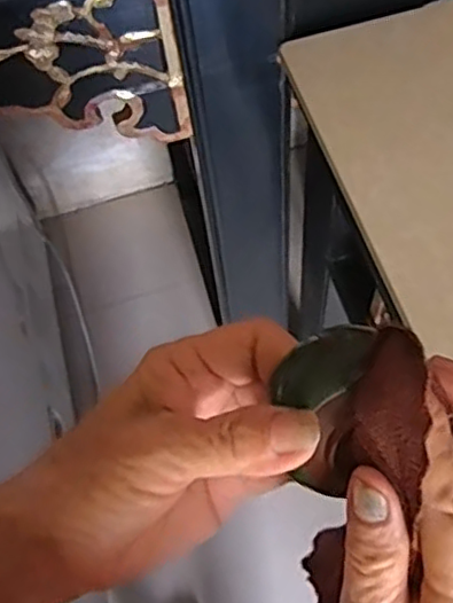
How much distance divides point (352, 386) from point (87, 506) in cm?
9.5

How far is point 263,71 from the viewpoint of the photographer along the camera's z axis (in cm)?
55.8

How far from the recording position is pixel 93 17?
47.8 cm

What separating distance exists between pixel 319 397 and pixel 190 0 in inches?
13.74

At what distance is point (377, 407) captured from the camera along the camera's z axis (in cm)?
22.4

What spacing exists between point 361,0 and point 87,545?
45.9 centimetres

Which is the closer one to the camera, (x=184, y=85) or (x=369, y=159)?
(x=369, y=159)

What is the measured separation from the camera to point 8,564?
26.6 cm

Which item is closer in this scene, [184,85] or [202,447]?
[202,447]

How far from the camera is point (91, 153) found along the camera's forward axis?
1389 millimetres

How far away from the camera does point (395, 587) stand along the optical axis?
0.229 m

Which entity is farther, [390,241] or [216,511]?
[390,241]

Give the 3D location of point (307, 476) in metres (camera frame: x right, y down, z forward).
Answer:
(0.028, 0.059, 0.251)

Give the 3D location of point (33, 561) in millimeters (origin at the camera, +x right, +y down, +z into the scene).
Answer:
(-66, 88, 263)

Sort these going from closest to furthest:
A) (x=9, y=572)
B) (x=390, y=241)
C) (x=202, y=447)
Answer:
(x=202, y=447) → (x=9, y=572) → (x=390, y=241)

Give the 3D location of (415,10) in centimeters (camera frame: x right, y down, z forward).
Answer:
(15.6, -24.0, 54.1)

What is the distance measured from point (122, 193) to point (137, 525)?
1331 mm

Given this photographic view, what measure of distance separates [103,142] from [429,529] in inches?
49.43

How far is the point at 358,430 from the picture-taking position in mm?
229

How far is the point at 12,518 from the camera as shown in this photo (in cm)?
25.8

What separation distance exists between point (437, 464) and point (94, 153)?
1265 millimetres

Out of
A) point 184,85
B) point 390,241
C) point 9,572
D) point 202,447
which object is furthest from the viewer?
point 184,85

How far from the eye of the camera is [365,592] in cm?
23.1
